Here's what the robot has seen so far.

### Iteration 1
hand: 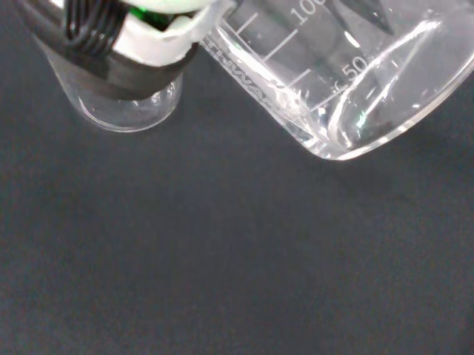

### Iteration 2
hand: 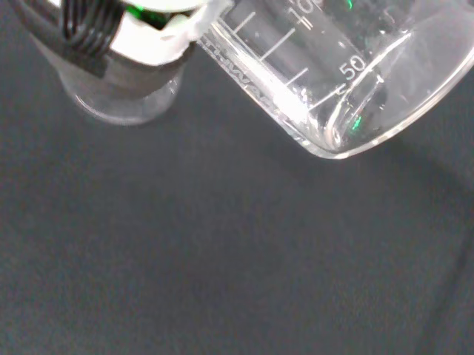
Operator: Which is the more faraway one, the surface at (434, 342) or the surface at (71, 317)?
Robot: surface at (434, 342)
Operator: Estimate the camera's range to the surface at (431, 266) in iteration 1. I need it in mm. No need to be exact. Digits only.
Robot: 242
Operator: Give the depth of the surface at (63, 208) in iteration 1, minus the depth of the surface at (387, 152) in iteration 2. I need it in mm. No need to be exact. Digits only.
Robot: -51
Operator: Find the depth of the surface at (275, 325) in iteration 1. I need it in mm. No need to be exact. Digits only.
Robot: 223
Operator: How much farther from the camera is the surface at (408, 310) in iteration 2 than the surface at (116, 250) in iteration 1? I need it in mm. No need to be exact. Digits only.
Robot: 34
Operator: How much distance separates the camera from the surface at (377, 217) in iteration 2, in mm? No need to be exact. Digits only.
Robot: 272
